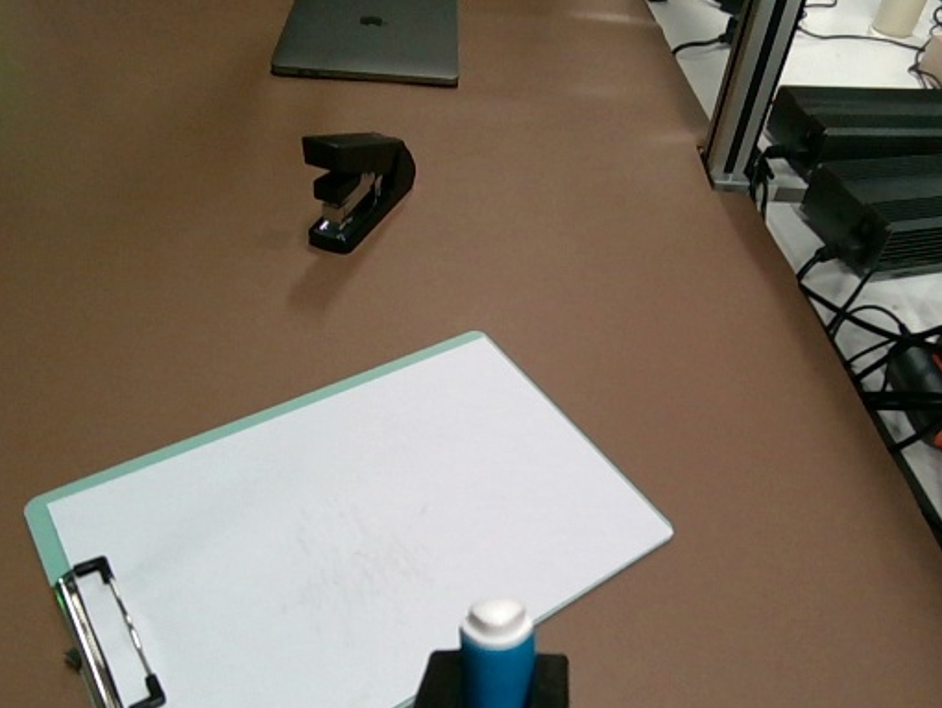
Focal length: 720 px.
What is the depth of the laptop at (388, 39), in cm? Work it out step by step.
Actual size ~ 21.5 cm
Endpoints: (279, 39), (457, 39)
Apparent size = 457 - 279 = 178 px
Distance from the camera = focal length * actual size / apparent size = 720 * 21.5 / 178 = 87.0 cm
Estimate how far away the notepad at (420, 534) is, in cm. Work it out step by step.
Actual size ~ 28.2 cm
Endpoints: (143, 640), (609, 463)
Apparent size = sqrt((609 - 143)**2 + (640 - 463)**2) = 498 px
Distance from the camera = focal length * actual size / apparent size = 720 * 28.2 / 498 = 40.8 cm
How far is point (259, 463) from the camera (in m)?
0.44
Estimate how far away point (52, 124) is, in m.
0.68
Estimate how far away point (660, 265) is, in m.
0.64
